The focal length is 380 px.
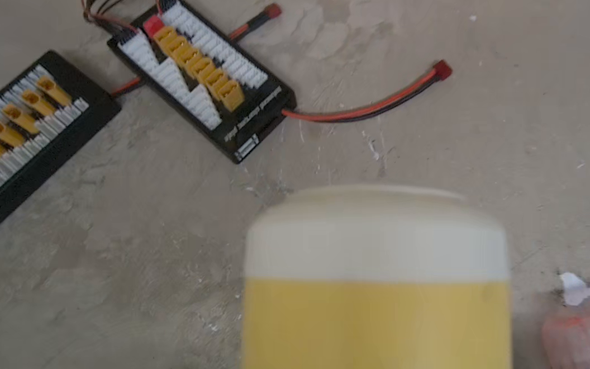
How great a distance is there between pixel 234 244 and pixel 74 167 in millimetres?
137

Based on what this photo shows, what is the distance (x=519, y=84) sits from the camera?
0.928 ft

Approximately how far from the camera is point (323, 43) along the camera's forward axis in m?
0.331

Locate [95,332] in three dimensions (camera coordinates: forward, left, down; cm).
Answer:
(27.1, 12.3, 9.0)

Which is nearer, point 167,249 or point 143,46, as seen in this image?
point 167,249

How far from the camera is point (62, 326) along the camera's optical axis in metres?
0.277

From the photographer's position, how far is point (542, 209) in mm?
241

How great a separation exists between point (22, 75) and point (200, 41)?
13.3cm

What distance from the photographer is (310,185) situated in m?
0.283

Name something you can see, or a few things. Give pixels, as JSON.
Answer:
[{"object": "yellow sharpener", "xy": [375, 338]}]

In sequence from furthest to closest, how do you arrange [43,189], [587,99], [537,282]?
[43,189] → [587,99] → [537,282]

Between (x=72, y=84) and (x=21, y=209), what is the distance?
9.2 centimetres

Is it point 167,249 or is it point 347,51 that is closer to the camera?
point 167,249

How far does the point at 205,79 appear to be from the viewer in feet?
1.003

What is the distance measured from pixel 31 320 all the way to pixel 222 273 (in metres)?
0.122

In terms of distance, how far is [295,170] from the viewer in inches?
11.40

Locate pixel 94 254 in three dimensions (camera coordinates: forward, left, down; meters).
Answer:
(0.292, 0.132, 0.046)

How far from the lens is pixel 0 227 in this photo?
0.313 metres
